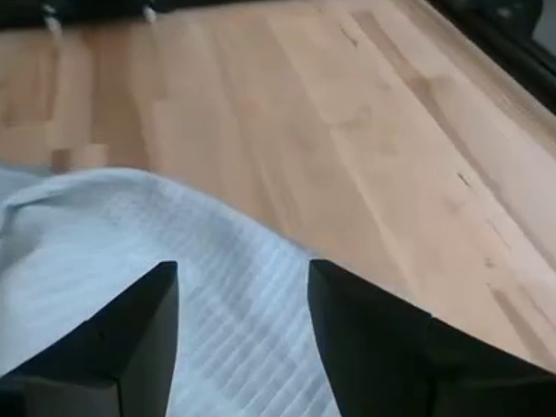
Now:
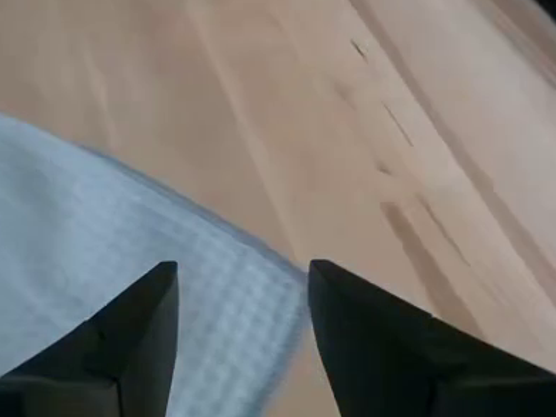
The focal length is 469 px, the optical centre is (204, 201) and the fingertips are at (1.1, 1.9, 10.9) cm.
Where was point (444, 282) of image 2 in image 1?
[544, 348]
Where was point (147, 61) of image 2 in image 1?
[305, 174]
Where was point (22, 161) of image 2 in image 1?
[224, 229]
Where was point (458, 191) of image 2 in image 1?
[552, 286]
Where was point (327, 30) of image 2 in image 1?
[438, 164]
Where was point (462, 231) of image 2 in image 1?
out of view
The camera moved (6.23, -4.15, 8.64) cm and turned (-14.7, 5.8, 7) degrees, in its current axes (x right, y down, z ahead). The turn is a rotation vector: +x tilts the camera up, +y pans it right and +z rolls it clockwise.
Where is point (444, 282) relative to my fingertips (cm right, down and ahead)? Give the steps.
In image 1: (544, 348)
Lens distortion: small
Corrected for the turn = (544, 348) rotated by (14.7, -5.8, -7) degrees = (473, 183)
Parallax in y = 183 - 282 = -99 px
Pixels from centre = 183 - 201 = -18 px
Depth = (focal length * move down - pixels from centre * move ahead) / parallax = (469 * (-4.15) - (-18) * 8.64) / (-99) = (-1946.35 - (-155.52)) / (-99) = -1790.83 / (-99) = 18.1 cm
Right of the camera = (x - centre x) * depth / focal length = (444 - 204) * 18.1 / 469 = 9.3 cm
Down from the camera = (y - centre y) * depth / focal length = (282 - 201) * 18.1 / 469 = 3.1 cm
Offset = (right, down, depth) - fingertips = (9.3, 3.1, 18.1) - (1.1, 1.9, 10.9) = (8.2, 1.2, 7.2) cm
Would closing now pinch that exact spot? no
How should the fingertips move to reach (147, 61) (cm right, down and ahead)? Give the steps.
In image 1: (305, 174)
Lens distortion: small
Corrected for the turn = (305, 174) rotated by (14.7, -5.8, -7) degrees = (248, 40)
Parallax in x = 248 - 147 = 101 px
Pixels from centre = 248 - 204 = 44 px
Depth = (focal length * move right - pixels from centre * move ahead) / parallax = (469 * 6.23 - 44 * 8.64) / 101 = (2921.87 - 380.16) / 101 = 2541.71 / 101 = 25.2 cm
Right of the camera = (x - centre x) * depth / focal length = (147 - 204) * 25.2 / 469 = -3.1 cm
Down from the camera = (y - centre y) * depth / focal length = (61 - 201) * 25.2 / 469 = -7.5 cm
Offset = (right, down, depth) - fingertips = (-3.1, -7.5, 25.2) - (1.1, 1.9, 10.9) = (-4.2, -9.4, 14.3) cm
Would closing now pinch that exact spot? no
